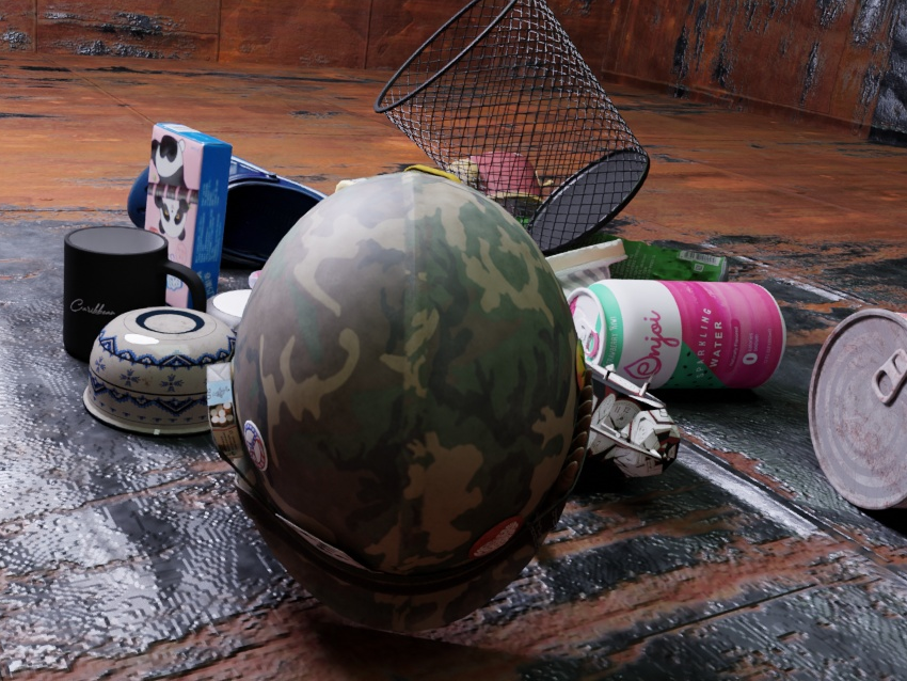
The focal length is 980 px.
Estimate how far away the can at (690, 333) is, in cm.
80.0
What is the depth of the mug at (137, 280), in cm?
75.8
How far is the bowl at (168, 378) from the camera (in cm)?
68.5
